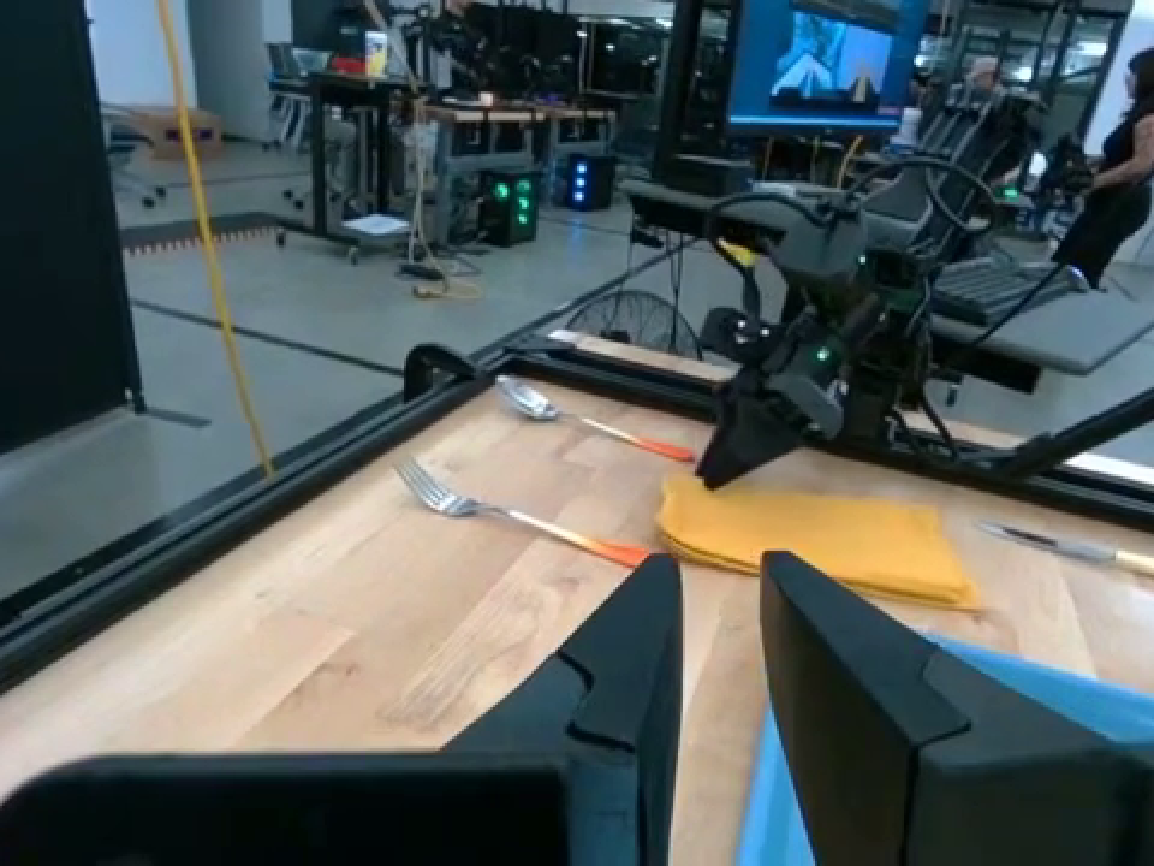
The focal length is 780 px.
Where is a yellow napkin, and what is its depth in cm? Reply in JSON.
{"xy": [871, 540], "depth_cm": 61.3}
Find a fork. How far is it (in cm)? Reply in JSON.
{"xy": [450, 503], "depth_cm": 58.8}
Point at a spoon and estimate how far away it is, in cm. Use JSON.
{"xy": [525, 398], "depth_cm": 77.1}
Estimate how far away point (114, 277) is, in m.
2.555
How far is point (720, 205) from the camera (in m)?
1.316
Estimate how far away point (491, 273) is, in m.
5.052
